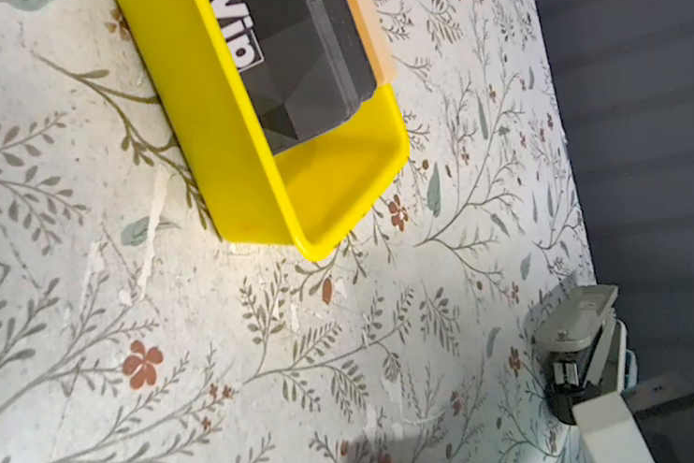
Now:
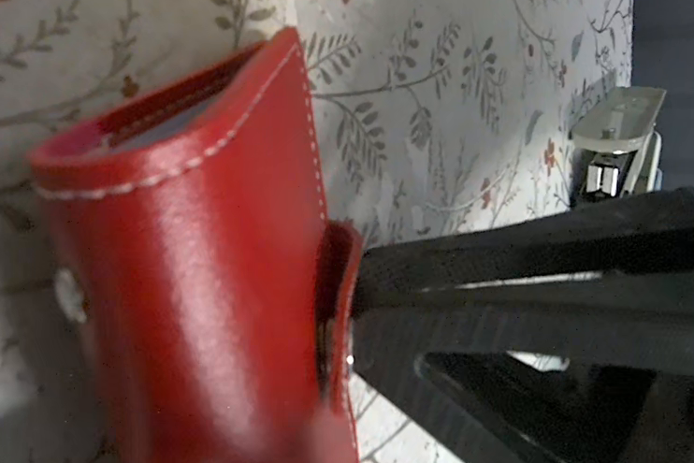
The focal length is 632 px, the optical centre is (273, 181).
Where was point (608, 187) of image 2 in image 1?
[573, 379]
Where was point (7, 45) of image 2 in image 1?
[160, 384]
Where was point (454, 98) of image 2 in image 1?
[416, 340]
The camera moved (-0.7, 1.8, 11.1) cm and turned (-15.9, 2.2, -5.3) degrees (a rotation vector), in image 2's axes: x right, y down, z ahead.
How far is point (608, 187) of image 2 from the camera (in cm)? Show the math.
Same point in image 1: (573, 379)
Lens distortion: small, but non-square pixels can throw off triangulation
Depth by eye ≈ 36.5 cm
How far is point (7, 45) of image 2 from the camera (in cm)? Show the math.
Same point in image 1: (160, 384)
Lens distortion: small, but non-square pixels can throw off triangulation
Depth by eye ≈ 9.0 cm
